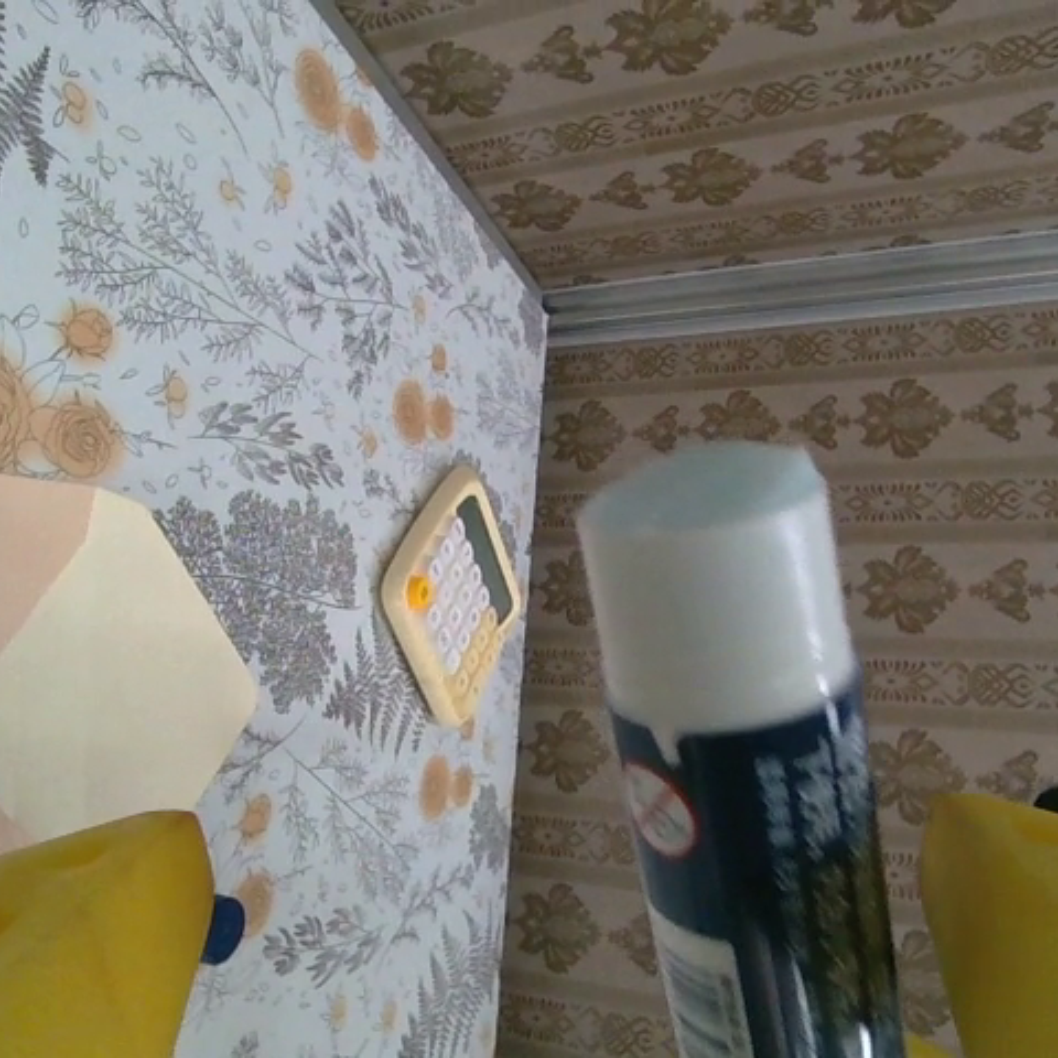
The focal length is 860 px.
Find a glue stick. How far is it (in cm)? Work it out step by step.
Position in the image: (732, 673)
Edges: (625, 781), (864, 740)
Span in the image = √((864 - 625)² + (781 - 740)²) = 242 px
Physical span ≈ 2.2 cm
Distance = focal length × physical span / span in the image = 860 × 2.2 / 242 = 7.8 cm
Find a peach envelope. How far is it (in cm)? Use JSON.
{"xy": [40, 682], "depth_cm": 28.7}
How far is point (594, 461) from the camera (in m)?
0.79
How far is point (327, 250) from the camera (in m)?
0.45
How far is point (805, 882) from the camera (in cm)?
7.6
